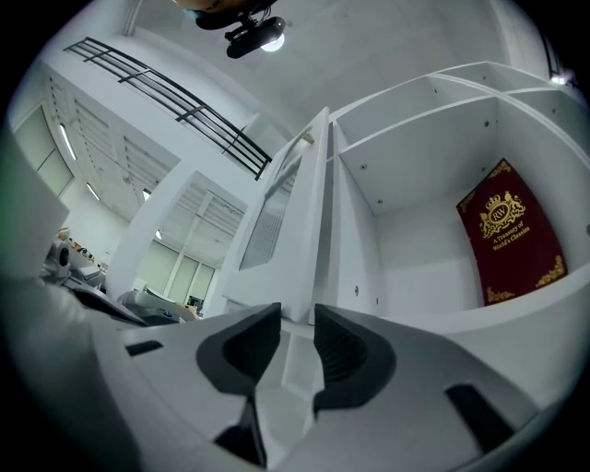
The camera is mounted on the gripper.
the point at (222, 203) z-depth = 221 cm
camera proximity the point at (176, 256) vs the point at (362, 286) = the point at (362, 286)
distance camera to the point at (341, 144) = 35 cm
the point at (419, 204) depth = 33 cm
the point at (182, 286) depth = 499 cm
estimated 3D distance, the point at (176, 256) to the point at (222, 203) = 508 cm
